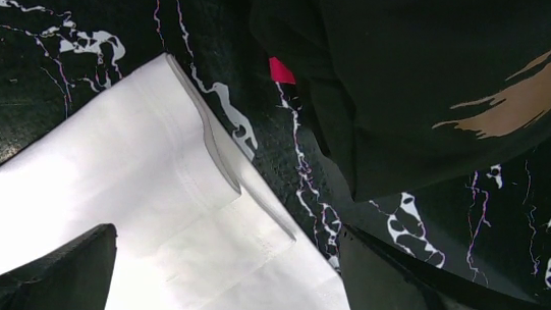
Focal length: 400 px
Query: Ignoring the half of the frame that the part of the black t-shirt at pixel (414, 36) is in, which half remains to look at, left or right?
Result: left
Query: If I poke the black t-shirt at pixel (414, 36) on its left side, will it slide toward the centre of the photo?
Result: no
